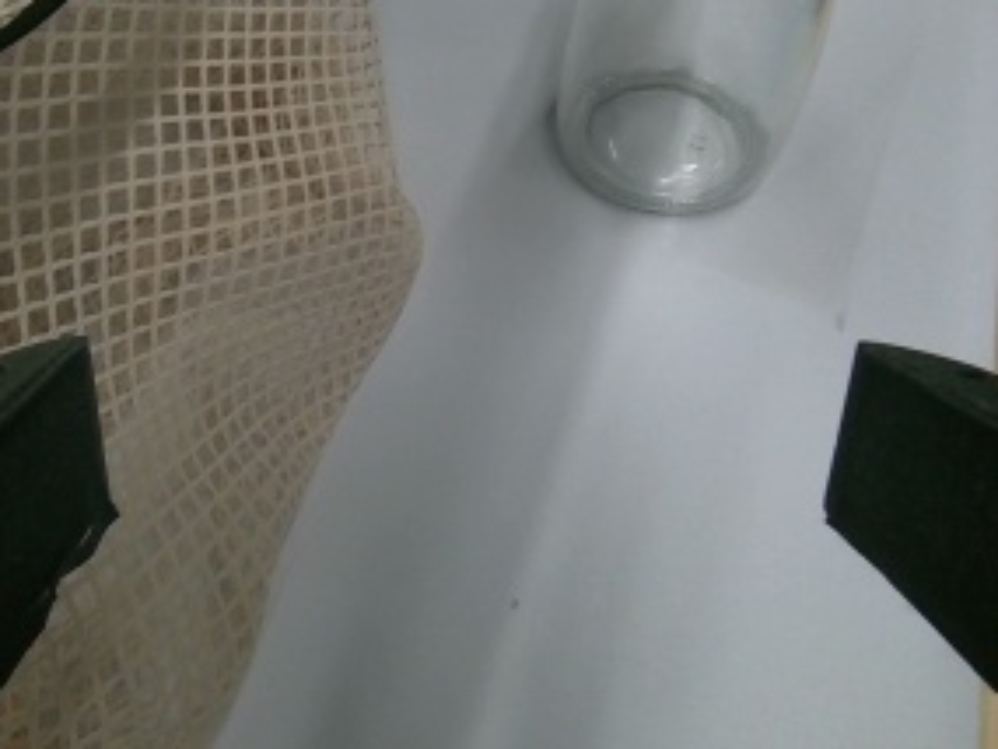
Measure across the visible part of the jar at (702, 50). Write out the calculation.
Real span: about 6.2 cm
Edges: (576, 19), (807, 76)
Span in the image = sqrt((807 - 576)^2 + (76 - 19)^2) = 238 px
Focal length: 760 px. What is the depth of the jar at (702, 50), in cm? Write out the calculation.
Distance from the camera = focal length * real span / span in the image = 760 * 6.2 / 238 = 19.8 cm
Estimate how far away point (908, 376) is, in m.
0.080
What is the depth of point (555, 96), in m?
0.255
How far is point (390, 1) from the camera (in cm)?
28.9
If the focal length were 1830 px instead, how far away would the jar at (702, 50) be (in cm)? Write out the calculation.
Distance from the camera = focal length * real span / span in the image = 1830 * 6.2 / 238 = 47.7 cm
